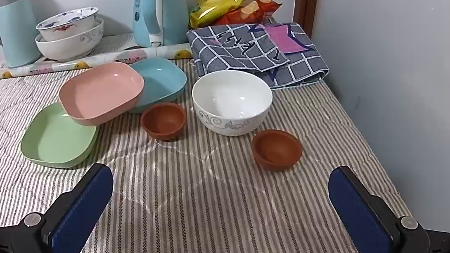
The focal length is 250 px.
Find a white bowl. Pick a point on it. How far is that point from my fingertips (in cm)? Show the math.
Where the fingertips would meet: pixel (222, 163), depth ~ 12.9 cm
White bowl: pixel (233, 101), depth ~ 42.8 cm
Ahead = object depth - fingertip depth = 42.8 - 12.9 = 29.9 cm
Right of the fingertips ~ 2.0 cm
Down from the fingertips ~ -2.3 cm
Distance = sqrt(ahead**2 + right**2 + down**2) = sqrt(29.9**2 + 2.0**2 + (-2.3)**2) = 30.1 cm
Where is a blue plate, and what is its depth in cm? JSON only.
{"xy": [164, 79], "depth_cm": 49.8}
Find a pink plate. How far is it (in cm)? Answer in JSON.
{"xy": [100, 94], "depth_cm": 41.6}
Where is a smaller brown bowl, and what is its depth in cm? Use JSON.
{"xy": [276, 150], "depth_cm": 35.8}
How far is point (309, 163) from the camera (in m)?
0.350
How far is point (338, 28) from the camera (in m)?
0.622
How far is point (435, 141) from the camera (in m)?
0.327
